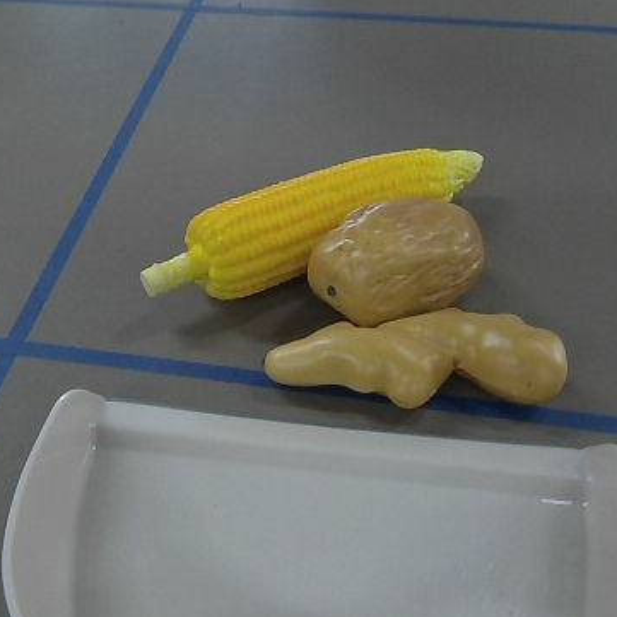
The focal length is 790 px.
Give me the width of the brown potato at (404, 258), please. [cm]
about 5.6 centimeters

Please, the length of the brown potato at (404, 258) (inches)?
about 3.4 inches

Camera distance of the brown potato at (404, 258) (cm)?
about 36.5 centimeters

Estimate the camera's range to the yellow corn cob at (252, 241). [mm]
about 386 millimeters

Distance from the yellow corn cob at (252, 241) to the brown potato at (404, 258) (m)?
about 0.074 meters

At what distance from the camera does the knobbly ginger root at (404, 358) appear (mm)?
about 351 millimeters

